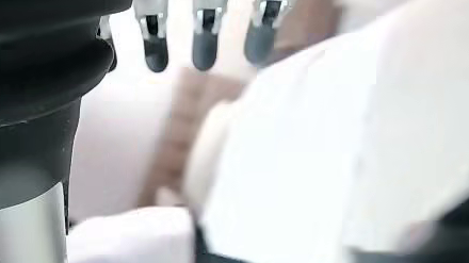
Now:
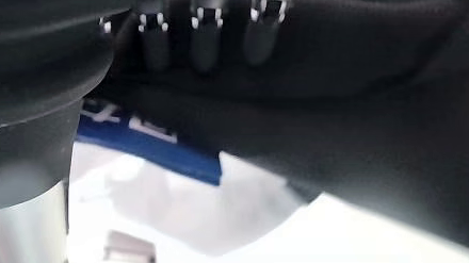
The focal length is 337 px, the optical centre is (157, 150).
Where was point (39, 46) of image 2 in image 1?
on the gripper
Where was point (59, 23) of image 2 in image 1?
on the gripper
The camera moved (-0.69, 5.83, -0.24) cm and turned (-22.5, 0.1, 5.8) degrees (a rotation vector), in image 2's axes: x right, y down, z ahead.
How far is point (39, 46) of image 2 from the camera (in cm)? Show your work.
In image 1: it moves with the camera, so can't triangulate
Depth by eye ≈ 5.7 cm
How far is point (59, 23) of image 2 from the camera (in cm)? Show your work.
In image 1: it moves with the camera, so can't triangulate
Depth by eye ≈ 5.6 cm
